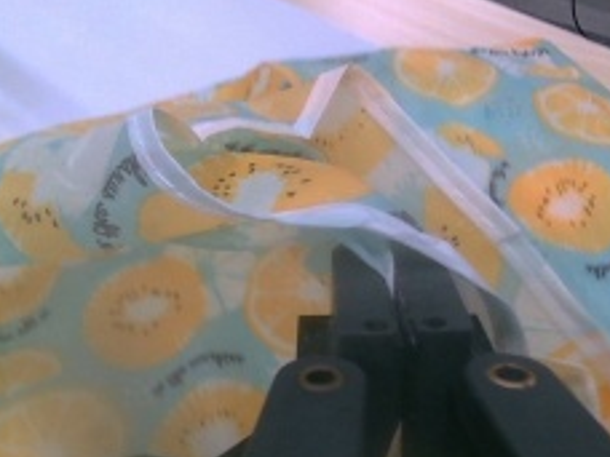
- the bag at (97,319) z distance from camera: 18.9 cm.
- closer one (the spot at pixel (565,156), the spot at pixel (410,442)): The spot at pixel (410,442).
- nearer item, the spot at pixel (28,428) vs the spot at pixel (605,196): The spot at pixel (28,428).
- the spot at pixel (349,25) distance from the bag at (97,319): 24.5 cm.
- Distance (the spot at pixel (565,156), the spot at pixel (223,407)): 17.8 cm.
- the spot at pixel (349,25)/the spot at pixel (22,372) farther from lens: The spot at pixel (349,25).
